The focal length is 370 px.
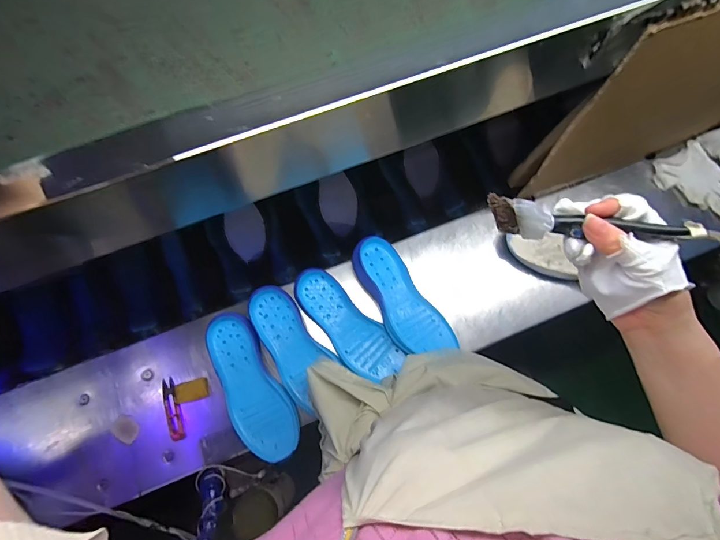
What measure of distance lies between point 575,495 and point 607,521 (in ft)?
0.063

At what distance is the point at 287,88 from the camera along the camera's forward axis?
0.295 metres

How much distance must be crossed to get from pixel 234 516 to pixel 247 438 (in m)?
0.156

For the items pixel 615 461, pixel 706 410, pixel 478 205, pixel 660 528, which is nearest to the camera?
pixel 660 528

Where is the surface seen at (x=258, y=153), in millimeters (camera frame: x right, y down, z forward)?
(-170, -195, 612)

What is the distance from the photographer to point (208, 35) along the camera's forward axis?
12.46 inches

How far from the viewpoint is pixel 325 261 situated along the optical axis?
2.431 ft

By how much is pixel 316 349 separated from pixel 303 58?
45.7 centimetres

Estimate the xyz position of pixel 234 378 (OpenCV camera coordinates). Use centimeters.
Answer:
(-20.8, 17.8, 61.4)

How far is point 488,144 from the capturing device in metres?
0.781

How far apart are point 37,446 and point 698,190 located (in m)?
1.286

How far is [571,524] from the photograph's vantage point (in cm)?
20.3

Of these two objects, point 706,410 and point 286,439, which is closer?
point 706,410

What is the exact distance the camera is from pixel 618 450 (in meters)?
0.253

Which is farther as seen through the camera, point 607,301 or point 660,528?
point 607,301

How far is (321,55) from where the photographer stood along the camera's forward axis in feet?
1.016

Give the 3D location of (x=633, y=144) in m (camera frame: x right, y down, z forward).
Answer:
(0.589, -0.272, 0.780)

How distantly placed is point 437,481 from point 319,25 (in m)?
0.368

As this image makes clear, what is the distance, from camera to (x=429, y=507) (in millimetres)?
220

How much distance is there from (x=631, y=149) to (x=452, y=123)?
412 millimetres

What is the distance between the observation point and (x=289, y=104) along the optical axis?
290 millimetres

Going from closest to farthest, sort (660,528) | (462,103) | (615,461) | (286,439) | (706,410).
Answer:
(660,528) < (615,461) < (706,410) < (286,439) < (462,103)

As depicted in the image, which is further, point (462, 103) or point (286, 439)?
point (462, 103)
